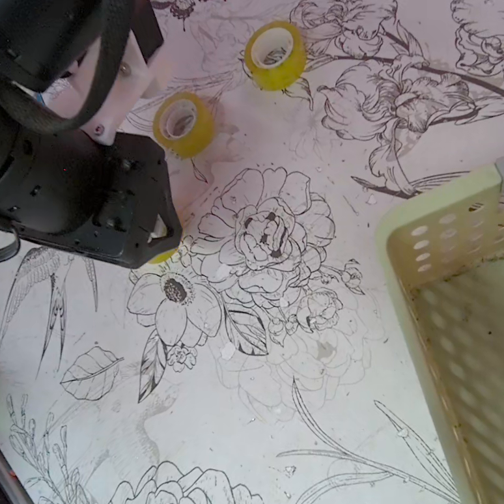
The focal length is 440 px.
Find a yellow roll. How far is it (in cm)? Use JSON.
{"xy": [274, 48], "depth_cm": 36.9}
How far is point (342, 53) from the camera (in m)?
0.352
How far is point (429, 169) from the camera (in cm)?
30.5
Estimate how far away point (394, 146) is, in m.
0.318
